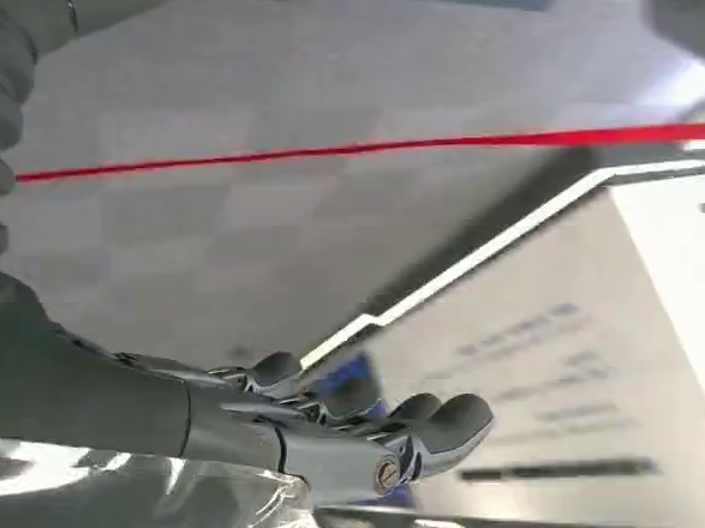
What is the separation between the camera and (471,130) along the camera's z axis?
2.381 m

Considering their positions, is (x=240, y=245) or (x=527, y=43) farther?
(x=240, y=245)

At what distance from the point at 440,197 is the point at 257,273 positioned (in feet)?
3.898

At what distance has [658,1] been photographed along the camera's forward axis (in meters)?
1.003

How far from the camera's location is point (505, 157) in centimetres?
275.4

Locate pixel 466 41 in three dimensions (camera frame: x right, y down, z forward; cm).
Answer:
(39.4, -76.8, 178.6)

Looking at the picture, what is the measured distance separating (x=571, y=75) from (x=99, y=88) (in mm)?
1840

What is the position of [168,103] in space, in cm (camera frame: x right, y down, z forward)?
(-57.2, -50.0, 162.4)

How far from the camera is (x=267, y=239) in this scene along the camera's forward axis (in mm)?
2797

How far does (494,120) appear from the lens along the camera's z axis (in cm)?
236.7

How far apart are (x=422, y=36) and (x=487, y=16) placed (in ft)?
0.737

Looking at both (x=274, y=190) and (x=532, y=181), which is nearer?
(x=274, y=190)

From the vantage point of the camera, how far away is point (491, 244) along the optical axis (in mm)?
3429

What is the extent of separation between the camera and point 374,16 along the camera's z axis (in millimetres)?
1553

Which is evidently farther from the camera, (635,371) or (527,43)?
(635,371)

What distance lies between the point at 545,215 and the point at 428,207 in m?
0.705

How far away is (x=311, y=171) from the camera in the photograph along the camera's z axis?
2.287m

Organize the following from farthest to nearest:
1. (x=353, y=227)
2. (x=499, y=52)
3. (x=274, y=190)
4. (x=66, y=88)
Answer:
(x=353, y=227) → (x=274, y=190) → (x=499, y=52) → (x=66, y=88)

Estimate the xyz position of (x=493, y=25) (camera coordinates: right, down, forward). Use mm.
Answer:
(479, -812, 1761)

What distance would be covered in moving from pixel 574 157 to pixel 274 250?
176.1 centimetres

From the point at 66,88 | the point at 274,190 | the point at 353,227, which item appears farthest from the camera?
the point at 353,227

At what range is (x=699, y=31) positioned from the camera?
94.7 cm

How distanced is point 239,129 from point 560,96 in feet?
4.820
